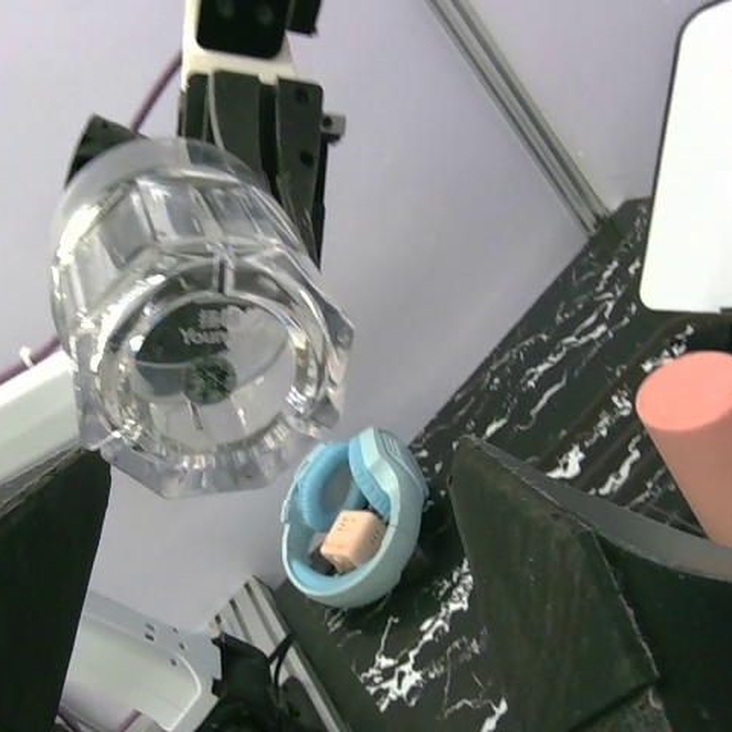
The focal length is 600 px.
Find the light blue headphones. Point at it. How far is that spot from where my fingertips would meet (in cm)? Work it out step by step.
Where the fingertips would meet: at (274, 450), depth ≈ 14.9 cm
Light blue headphones: at (389, 487), depth ≈ 63.5 cm
Ahead = object depth - fingertip depth = 63.5 - 14.9 = 48.6 cm
Right of the fingertips ≈ 11.6 cm
Down from the fingertips ≈ 10.2 cm
Straight-line distance = sqrt(ahead^2 + right^2 + down^2) = sqrt(48.6^2 + 11.6^2 + 10.2^2) = 51.0 cm
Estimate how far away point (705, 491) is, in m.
0.359
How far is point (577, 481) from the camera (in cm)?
55.6
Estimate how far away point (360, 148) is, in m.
0.778
